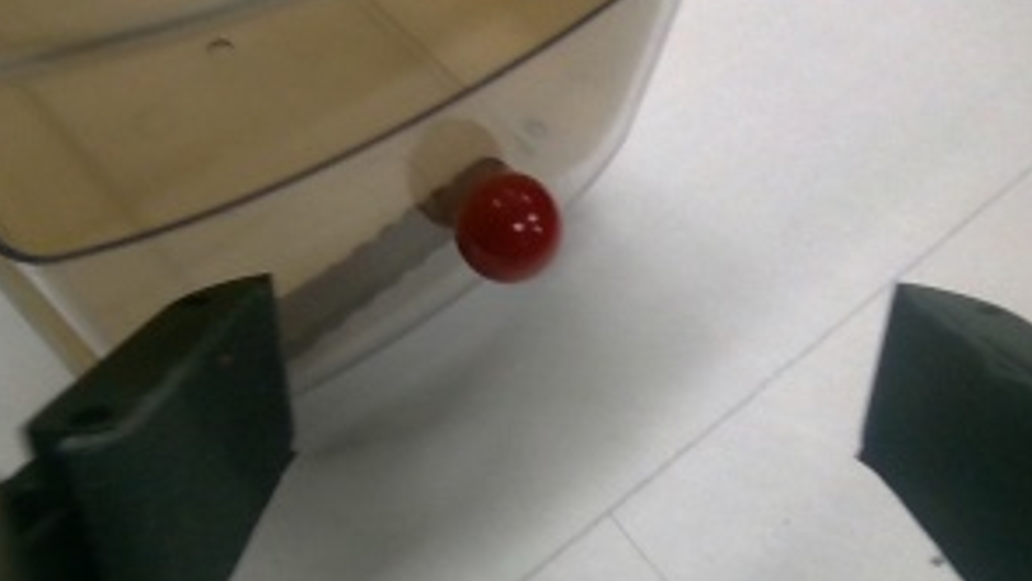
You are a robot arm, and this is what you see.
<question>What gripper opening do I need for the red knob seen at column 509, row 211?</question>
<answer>Around 17 millimeters across.</answer>
